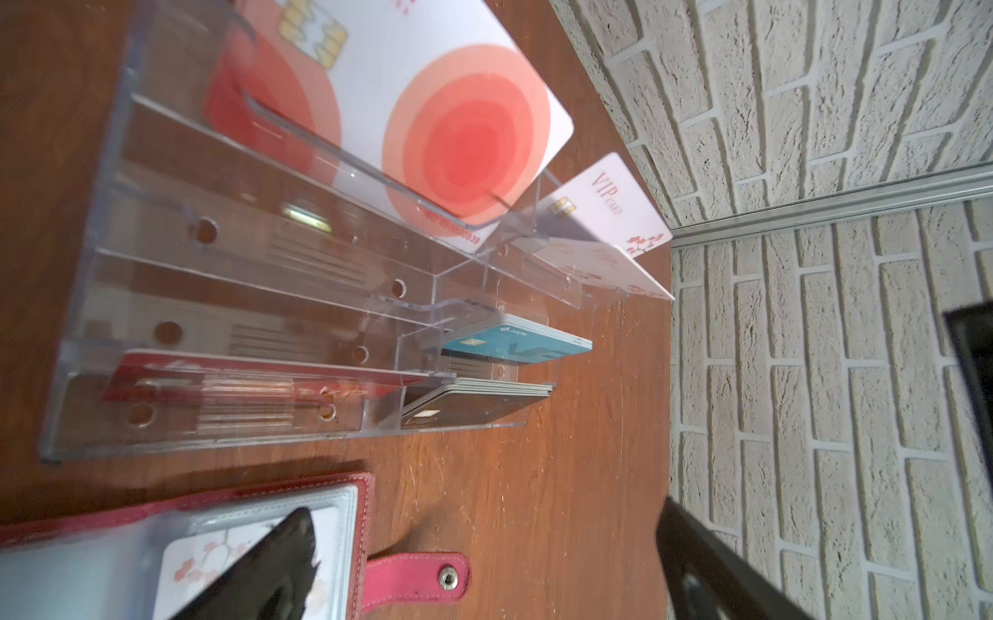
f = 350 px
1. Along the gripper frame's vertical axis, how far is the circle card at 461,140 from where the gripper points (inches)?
3.4 in up.
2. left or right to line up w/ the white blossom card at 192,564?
Left.
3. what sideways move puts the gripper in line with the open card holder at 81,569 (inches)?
4.3 in to the left.
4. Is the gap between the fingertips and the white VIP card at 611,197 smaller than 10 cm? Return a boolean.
False
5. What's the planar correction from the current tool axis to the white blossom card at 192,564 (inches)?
3.7 in to the left / 1.0 in down.
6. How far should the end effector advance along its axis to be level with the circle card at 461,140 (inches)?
1.9 in.
